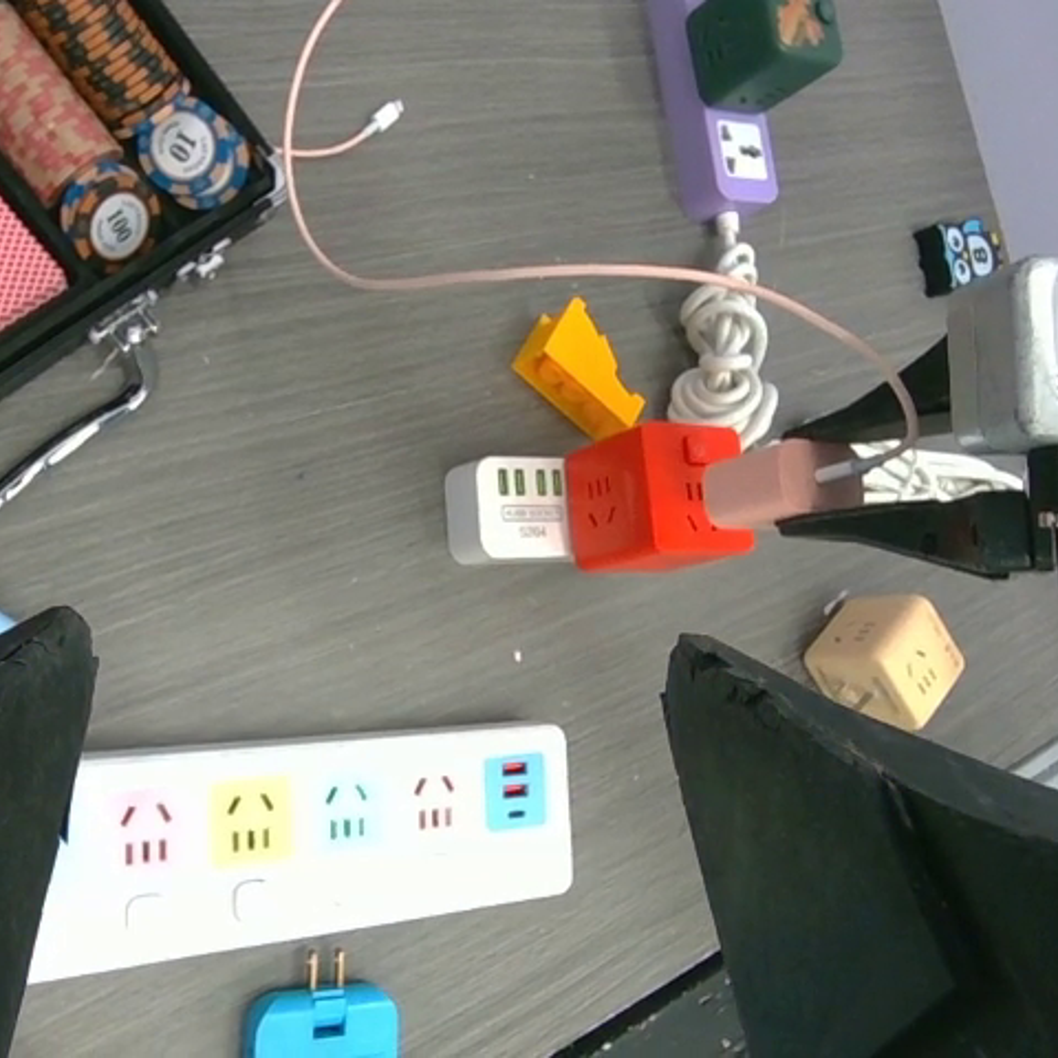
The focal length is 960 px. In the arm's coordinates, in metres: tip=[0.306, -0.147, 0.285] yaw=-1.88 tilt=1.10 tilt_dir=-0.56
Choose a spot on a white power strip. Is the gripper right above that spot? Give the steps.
White power strip: pixel (267, 843)
Where the gripper would land: (104, 680)
Error right in the image ~ 0.063 m
Error up in the image ~ -0.065 m
Image right, in the arm's axes = (cos(yaw), sin(yaw)) = (cos(-1.88), sin(-1.88)) = (-0.304, -0.953)
Image up, in the arm's axes = (-sin(yaw), cos(yaw)) = (0.953, -0.304)
Move = error right * image right + error up * image up = 0.063 * (-0.304, -0.953) + (-0.065) * (0.953, -0.304) = (-0.081, -0.040) m
Target = tip + move = (0.306, -0.147) + (-0.081, -0.040) = (0.225, -0.187) m
Distance to move = sqrt((-0.081)**2 + (-0.040)**2) = 0.090 m
Lined up (within 0.02 m)? 0.090 >= 0.02, so no
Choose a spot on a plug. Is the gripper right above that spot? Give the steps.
Plug: pixel (340, 1015)
Where the gripper would land: (104, 680)
Error right in the image ~ 0.102 m
Error up in the image ~ -0.141 m
Image right, in the arm's axes = (cos(yaw), sin(yaw)) = (cos(-1.88), sin(-1.88)) = (-0.304, -0.953)
Image up, in the arm's axes = (-sin(yaw), cos(yaw)) = (0.953, -0.304)
Move = error right * image right + error up * image up = 0.102 * (-0.304, -0.953) + (-0.141) * (0.953, -0.304) = (-0.165, -0.054) m
Target = tip + move = (0.306, -0.147) + (-0.165, -0.054) = (0.141, -0.201) m
Distance to move = sqrt((-0.165)**2 + (-0.054)**2) = 0.174 m
Lined up (within 0.02 m)? 0.174 >= 0.02, so no
